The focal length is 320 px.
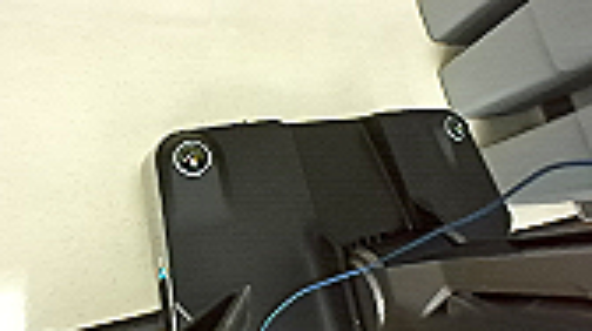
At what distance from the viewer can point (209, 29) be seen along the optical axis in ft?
2.876

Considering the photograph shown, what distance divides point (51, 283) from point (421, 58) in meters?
1.220

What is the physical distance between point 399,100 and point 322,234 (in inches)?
28.15

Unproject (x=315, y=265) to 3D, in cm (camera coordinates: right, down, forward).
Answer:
(2.8, 14.4, 45.8)

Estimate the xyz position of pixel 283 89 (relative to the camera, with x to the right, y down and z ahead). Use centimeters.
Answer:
(-3.5, -21.6, 90.7)

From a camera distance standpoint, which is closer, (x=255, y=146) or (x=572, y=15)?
(x=255, y=146)

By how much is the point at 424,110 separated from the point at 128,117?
0.664 m

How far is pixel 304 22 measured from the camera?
99.4cm

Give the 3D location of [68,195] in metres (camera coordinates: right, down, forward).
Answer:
(-0.475, 0.062, 0.668)

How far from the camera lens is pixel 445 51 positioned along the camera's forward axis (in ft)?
3.901

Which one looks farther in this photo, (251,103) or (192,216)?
(251,103)

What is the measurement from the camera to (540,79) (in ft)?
2.852

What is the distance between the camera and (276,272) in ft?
1.461

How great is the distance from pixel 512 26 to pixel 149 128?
3.363 feet

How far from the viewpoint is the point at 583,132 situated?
2.543ft

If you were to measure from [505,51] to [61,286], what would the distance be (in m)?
1.258

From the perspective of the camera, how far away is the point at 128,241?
680 mm

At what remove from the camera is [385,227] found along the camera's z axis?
0.562 metres

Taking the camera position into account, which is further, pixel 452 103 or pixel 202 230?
pixel 452 103

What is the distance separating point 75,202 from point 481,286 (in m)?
0.735

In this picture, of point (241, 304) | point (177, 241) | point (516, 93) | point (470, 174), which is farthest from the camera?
point (516, 93)

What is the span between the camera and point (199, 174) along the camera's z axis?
1.531ft

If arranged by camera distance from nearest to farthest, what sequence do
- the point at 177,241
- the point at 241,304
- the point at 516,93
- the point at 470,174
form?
1. the point at 241,304
2. the point at 177,241
3. the point at 470,174
4. the point at 516,93
